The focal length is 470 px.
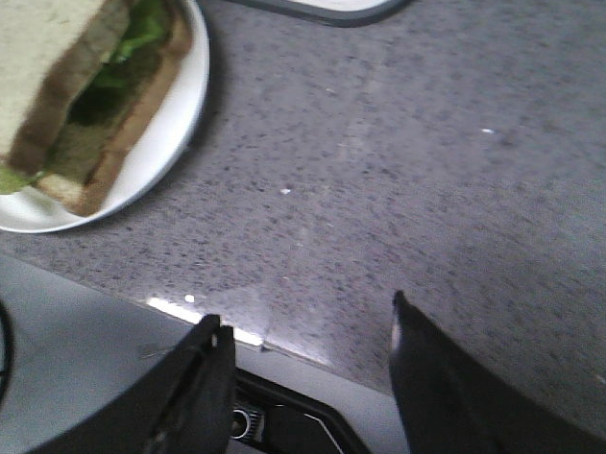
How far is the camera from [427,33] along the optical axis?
0.276 meters

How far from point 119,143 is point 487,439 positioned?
10.24 inches

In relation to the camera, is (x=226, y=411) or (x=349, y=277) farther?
(x=349, y=277)

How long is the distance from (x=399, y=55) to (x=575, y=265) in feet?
0.485

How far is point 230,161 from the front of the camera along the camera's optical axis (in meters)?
0.279

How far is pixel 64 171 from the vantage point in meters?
0.269

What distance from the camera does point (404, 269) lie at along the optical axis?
248 mm

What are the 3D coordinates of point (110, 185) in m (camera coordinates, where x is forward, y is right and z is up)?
(0.279, -0.113, 0.024)

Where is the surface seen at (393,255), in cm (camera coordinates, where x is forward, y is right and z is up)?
(25.1, 4.8, -1.5)

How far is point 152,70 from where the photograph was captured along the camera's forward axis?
277 mm

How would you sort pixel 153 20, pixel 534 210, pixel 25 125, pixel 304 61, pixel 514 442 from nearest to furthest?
pixel 514 442
pixel 25 125
pixel 534 210
pixel 153 20
pixel 304 61

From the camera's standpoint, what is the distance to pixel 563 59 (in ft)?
0.848

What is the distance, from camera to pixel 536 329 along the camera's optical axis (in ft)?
0.760

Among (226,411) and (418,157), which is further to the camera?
(418,157)

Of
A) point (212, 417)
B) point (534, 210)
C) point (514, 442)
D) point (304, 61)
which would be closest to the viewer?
point (514, 442)

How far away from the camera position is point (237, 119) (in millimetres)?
284

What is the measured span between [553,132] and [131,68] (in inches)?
9.20

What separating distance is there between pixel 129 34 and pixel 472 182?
201 mm

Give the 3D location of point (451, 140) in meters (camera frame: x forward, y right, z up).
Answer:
(0.259, 0.081, 0.047)

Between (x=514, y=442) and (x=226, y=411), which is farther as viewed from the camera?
(x=226, y=411)

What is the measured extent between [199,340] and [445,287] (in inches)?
6.83

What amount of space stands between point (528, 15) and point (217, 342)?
0.870ft

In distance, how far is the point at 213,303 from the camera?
26.2cm
